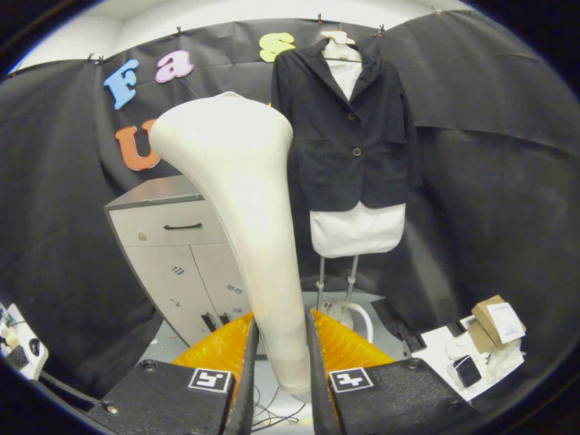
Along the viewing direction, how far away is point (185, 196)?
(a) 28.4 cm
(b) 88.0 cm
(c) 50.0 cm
c
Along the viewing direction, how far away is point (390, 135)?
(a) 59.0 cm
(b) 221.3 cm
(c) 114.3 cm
a
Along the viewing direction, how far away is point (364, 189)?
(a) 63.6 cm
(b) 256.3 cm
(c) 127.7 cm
a
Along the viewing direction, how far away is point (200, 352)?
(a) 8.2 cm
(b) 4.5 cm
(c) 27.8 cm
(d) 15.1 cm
a
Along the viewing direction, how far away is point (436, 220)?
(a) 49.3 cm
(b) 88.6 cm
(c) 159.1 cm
b
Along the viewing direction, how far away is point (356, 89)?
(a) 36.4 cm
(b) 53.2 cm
b
